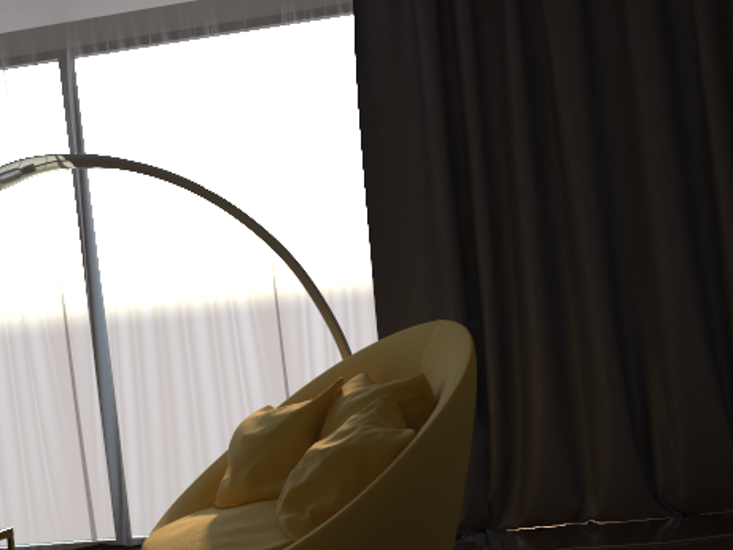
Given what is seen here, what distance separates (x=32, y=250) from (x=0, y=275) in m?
0.22

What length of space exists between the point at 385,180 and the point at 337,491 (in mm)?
2412

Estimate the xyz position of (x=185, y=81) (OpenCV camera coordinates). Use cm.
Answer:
(-87, -93, 684)

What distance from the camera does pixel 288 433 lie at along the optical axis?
4720 millimetres

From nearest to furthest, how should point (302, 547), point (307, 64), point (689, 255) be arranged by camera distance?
1. point (302, 547)
2. point (689, 255)
3. point (307, 64)

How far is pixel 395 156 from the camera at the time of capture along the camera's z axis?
247 inches

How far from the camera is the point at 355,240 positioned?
21.7 ft

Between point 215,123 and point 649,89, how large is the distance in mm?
2072

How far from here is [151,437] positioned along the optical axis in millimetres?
6841

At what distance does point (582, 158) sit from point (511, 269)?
585 mm

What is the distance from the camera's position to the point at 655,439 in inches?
240

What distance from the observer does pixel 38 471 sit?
701 cm

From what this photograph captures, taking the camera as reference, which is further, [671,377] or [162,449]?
[162,449]

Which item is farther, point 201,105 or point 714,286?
point 201,105

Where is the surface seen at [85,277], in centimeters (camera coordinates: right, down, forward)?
(-140, 1, 698)

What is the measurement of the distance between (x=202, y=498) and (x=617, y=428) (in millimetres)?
1949

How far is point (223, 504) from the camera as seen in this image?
4.88 m

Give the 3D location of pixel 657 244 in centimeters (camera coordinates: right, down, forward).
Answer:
(124, -13, 599)

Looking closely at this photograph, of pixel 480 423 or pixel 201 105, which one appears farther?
pixel 201 105

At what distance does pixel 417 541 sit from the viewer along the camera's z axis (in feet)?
13.2

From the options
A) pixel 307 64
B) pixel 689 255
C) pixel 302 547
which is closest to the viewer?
pixel 302 547

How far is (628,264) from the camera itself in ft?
20.1

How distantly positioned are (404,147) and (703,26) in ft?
4.46
